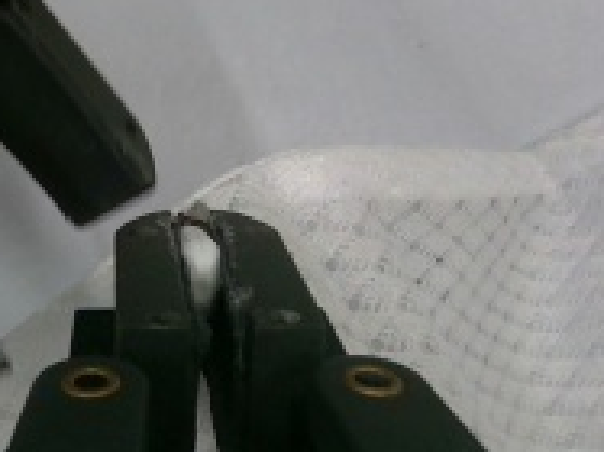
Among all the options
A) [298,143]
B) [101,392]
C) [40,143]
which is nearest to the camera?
[101,392]

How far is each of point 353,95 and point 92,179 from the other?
0.090m

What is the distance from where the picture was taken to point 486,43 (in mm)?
202

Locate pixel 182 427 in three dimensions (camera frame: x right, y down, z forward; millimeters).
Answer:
(-13, 22, 75)

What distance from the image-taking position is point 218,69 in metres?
0.197

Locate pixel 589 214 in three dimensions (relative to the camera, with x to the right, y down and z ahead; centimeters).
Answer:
(6.3, -0.2, 17.5)

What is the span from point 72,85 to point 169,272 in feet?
0.166

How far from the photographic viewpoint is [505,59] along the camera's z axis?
0.199m

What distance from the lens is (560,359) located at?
159 millimetres

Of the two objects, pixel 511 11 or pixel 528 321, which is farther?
pixel 511 11

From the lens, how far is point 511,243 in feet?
0.554

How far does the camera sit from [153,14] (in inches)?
8.14

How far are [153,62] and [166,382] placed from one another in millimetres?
142

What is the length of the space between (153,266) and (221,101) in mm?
113

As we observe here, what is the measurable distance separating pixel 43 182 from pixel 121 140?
1.9 cm

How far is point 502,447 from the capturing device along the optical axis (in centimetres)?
14.9

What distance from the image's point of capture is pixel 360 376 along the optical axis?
7.4 centimetres

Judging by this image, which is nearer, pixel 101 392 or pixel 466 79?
pixel 101 392

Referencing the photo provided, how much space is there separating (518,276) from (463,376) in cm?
2.8

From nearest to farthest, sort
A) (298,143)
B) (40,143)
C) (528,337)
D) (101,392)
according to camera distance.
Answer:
(101,392) → (40,143) → (528,337) → (298,143)

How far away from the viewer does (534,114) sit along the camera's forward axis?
191 mm

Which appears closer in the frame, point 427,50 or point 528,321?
point 528,321

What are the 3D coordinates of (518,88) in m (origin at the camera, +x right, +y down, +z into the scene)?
(0.053, -0.035, 0.195)
